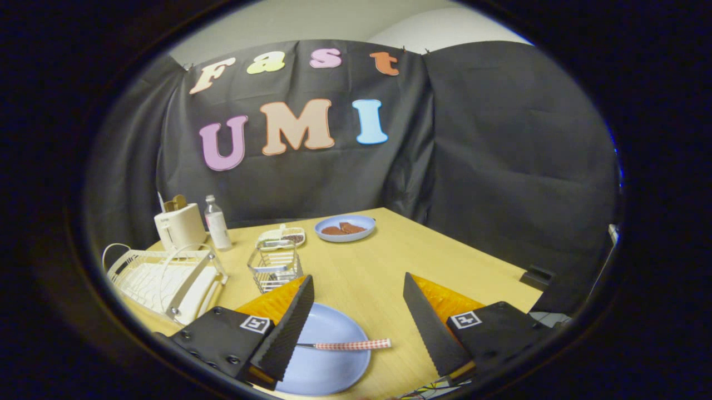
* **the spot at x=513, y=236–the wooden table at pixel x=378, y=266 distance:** 70 cm
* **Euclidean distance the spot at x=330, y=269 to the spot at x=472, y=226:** 79 cm
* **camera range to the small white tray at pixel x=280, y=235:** 54 cm
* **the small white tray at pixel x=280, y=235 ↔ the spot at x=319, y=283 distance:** 30 cm
